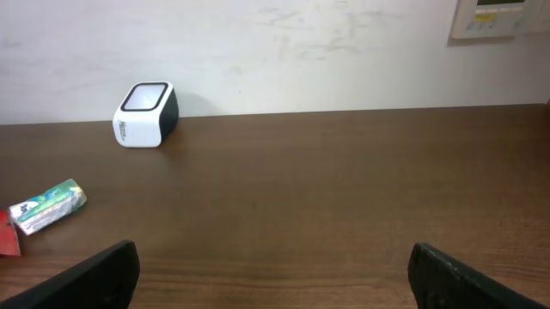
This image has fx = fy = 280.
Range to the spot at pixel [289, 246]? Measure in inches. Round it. Approx. 12 inches.
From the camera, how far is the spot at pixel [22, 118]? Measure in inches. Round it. Approx. 26 inches.
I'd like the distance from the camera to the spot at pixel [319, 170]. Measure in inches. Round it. Approx. 17 inches.
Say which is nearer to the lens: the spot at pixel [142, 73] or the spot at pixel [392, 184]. The spot at pixel [392, 184].
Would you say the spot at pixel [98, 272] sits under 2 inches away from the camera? No.
